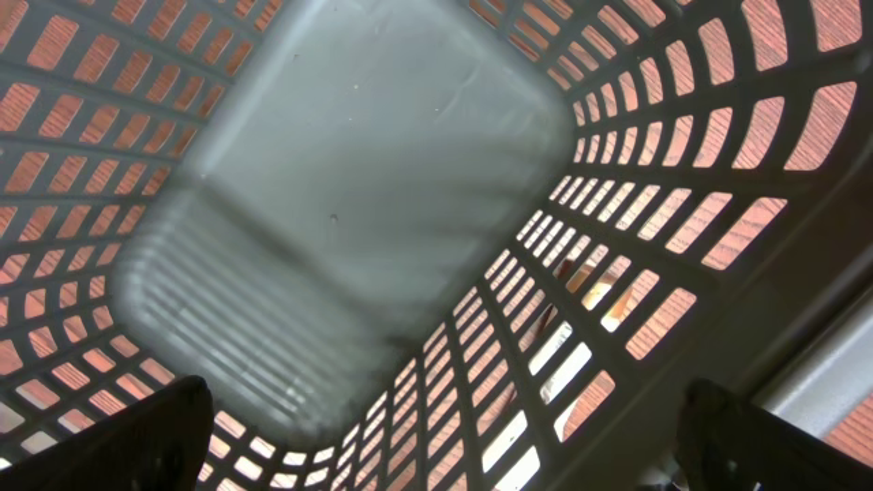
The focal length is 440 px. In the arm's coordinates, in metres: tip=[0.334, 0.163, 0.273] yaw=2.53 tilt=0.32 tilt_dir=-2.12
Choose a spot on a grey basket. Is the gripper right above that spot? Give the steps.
Grey basket: pixel (674, 270)
Where the gripper would land: (443, 244)
Gap right in the image ≈ 0.080 m
Gap up in the image ≈ 0.018 m (measured parallel to the ground, though from here the point appears below the landing spot)
Image right, in the arm's axes = (cos(yaw), sin(yaw)) = (cos(2.53), sin(2.53)) = (-0.819, 0.574)
Image up, in the arm's axes = (-sin(yaw), cos(yaw)) = (-0.574, -0.819)
Move = gap right × image right + gap up × image up = 0.080 × (-0.819, 0.574) + 0.018 × (-0.574, -0.819) = (-0.076, 0.031) m
Goal = tip + move = (0.334, 0.163) + (-0.076, 0.031) = (0.258, 0.194) m
Length of the move = √((-0.076)² + 0.031²) = 0.082 m
Lined up (within 0.02 m)? 0.082 ≥ 0.02, so no
